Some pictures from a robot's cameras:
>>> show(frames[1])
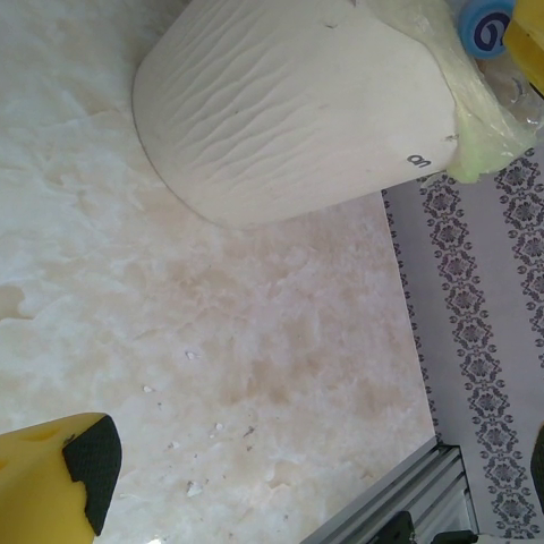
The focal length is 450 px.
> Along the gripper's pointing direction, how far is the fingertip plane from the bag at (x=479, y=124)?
Around 8.6 in.
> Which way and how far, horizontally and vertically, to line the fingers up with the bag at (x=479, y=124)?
Right by 3.7 in, up by 1.4 in.
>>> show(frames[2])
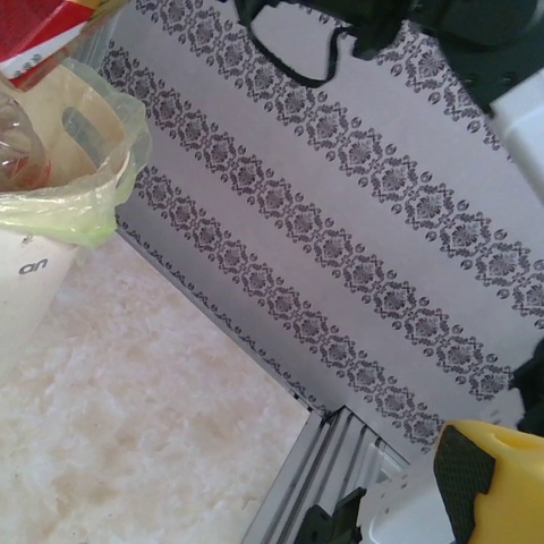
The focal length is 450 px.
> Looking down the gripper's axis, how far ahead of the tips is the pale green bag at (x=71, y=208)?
Around 8.2 in.
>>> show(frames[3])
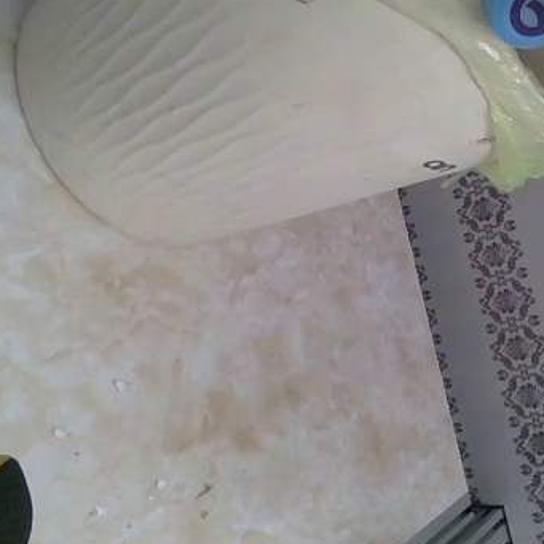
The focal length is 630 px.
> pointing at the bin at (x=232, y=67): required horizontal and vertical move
Left by 1.6 in, up by 1.0 in.
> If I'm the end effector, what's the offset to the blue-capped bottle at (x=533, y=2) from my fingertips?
Right by 2.9 in, up by 2.3 in, forward by 6.5 in.
